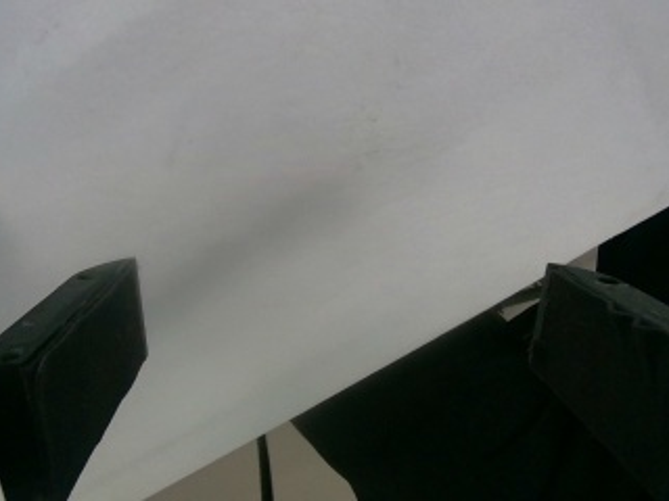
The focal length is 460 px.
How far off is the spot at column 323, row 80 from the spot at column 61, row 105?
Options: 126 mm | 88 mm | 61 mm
88 mm
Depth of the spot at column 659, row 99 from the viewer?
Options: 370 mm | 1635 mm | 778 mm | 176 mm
176 mm
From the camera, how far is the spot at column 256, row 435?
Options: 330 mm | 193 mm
193 mm
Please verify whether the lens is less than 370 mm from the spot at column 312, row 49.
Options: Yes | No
Yes
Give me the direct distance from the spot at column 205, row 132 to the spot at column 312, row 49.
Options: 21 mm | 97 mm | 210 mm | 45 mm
45 mm
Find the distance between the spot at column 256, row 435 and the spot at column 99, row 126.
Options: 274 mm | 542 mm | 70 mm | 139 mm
139 mm
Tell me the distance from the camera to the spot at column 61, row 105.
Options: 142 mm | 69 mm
142 mm
